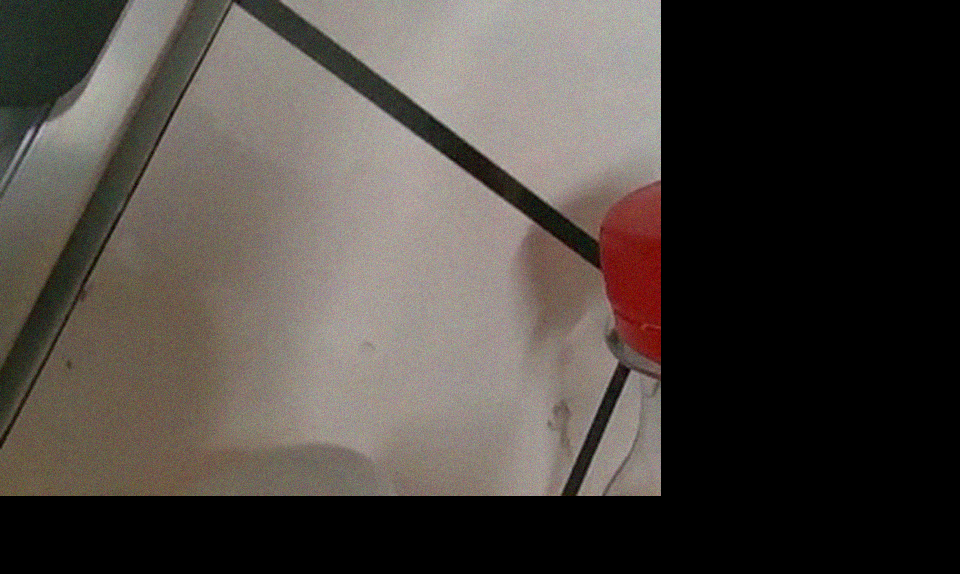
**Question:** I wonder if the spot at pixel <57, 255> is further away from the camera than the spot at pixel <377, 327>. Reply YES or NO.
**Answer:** NO

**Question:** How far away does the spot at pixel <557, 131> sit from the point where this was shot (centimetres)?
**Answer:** 14.2 cm

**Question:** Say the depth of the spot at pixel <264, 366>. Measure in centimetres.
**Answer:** 11.8 cm

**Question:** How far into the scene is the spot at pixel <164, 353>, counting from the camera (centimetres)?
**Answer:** 11.0 cm

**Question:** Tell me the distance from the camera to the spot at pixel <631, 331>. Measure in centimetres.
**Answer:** 11.7 cm

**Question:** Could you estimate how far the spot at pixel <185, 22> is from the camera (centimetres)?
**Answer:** 10.5 cm

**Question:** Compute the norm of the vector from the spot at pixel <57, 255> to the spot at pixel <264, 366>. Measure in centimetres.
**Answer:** 3.3 cm

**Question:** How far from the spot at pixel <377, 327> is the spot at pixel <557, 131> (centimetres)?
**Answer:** 4.5 cm

